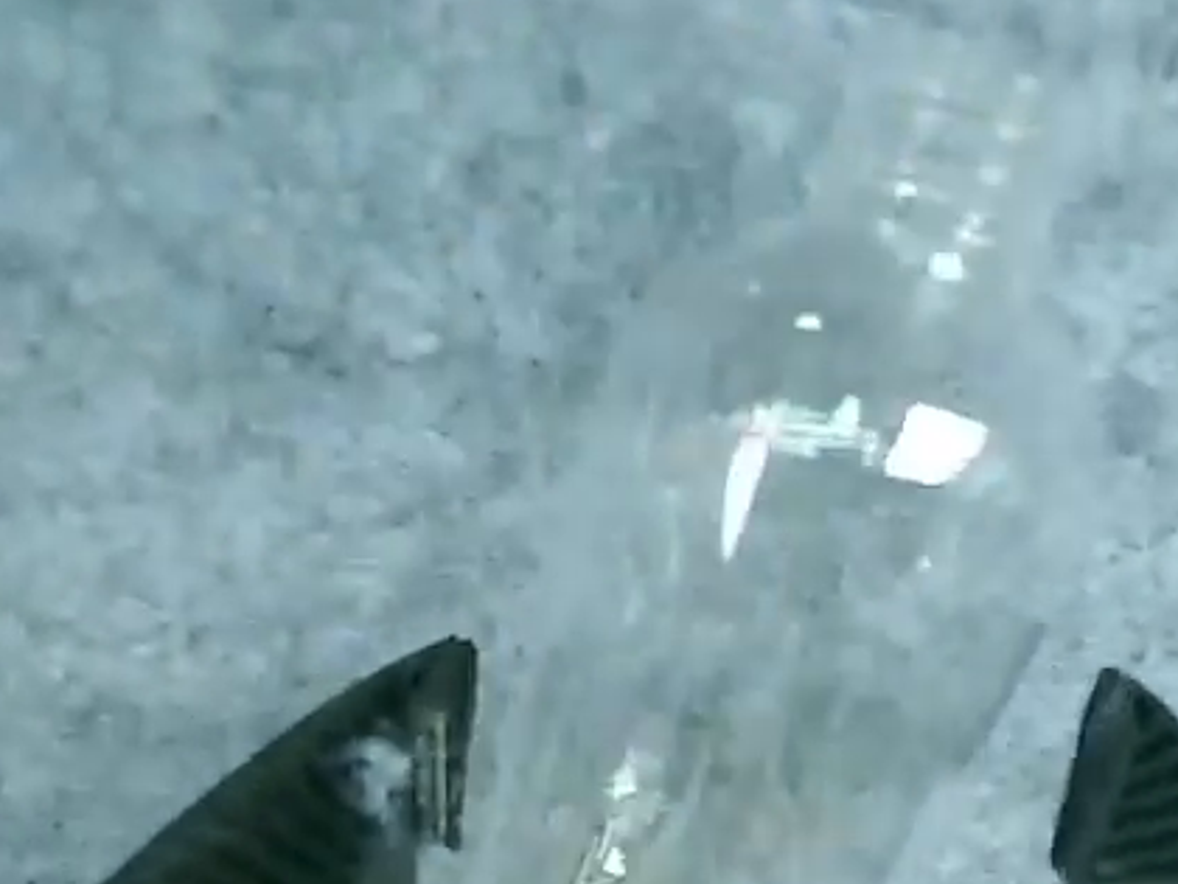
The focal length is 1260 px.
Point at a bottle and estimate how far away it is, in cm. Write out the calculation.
Position in the image: (811, 526)
Opposite edges: (551, 509), (1003, 701)
Size in pixels = sqrt((1003 - 551)**2 + (701 - 509)**2) = 491 px
Real size ~ 5.5 cm
Depth = focal length * real size / size in pixels = 1260 * 5.5 / 491 = 14.1 cm
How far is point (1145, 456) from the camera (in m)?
0.13
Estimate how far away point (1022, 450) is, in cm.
12.7
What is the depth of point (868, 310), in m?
0.12
